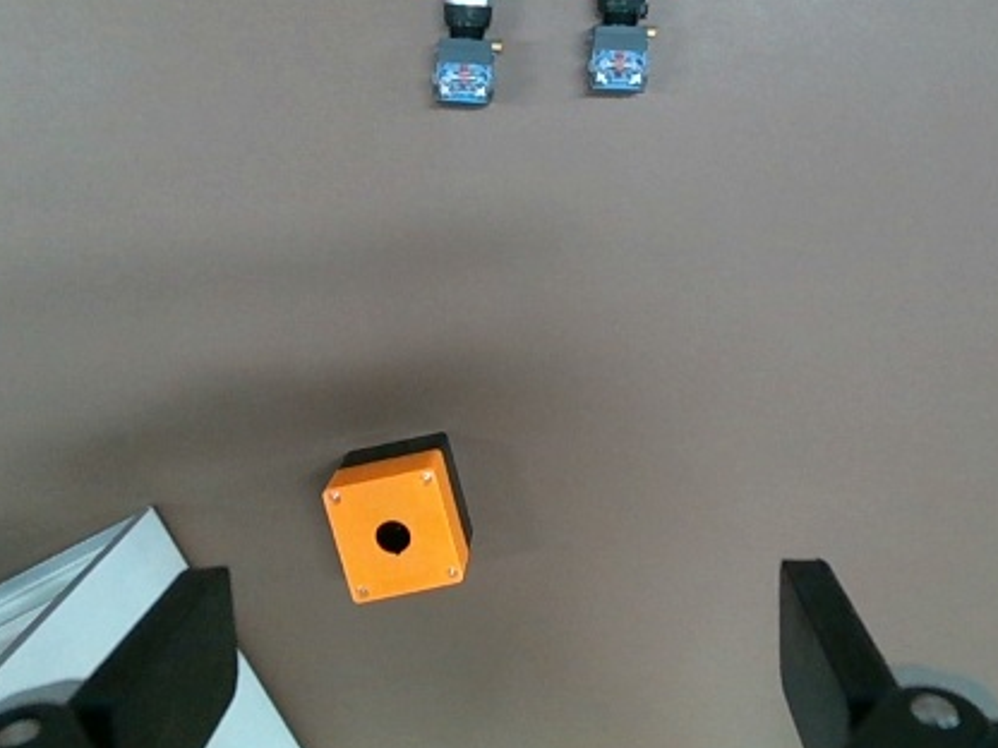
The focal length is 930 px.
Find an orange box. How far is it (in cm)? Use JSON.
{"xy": [397, 507], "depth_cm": 57.2}
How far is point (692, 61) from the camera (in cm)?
58.7
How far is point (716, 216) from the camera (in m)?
0.60
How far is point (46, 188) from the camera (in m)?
0.60
